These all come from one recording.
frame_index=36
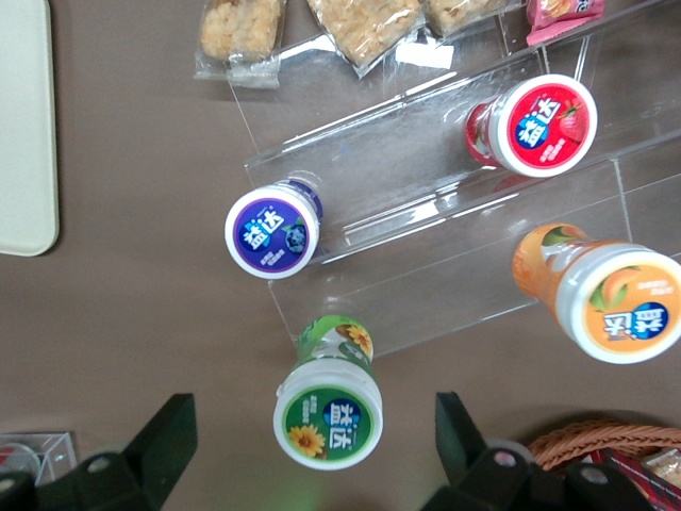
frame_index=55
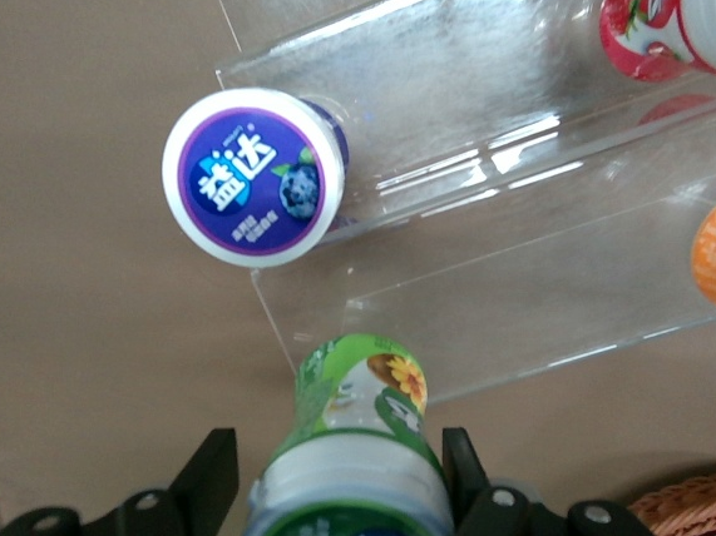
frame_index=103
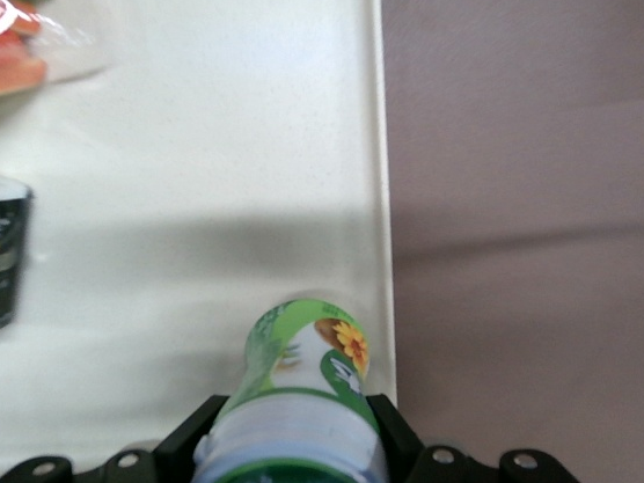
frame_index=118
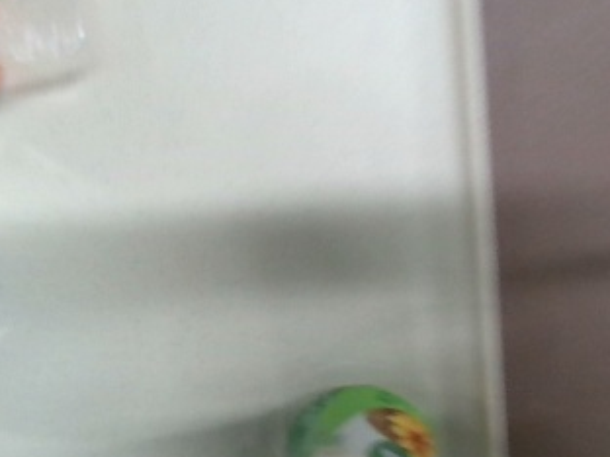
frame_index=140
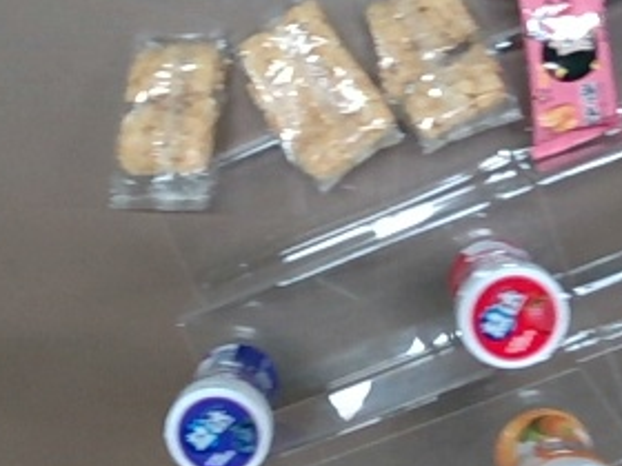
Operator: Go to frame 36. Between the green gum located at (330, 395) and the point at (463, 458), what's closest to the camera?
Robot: The point at (463, 458) is nearer.
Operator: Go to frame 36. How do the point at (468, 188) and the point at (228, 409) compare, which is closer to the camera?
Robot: It's the point at (468, 188).
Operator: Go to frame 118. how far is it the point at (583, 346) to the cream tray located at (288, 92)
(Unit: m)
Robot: Around 0.127 metres, point to point.
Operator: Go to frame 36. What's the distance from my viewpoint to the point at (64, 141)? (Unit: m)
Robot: That's 0.401 metres.
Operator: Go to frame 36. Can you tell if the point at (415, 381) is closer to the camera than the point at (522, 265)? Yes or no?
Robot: No.
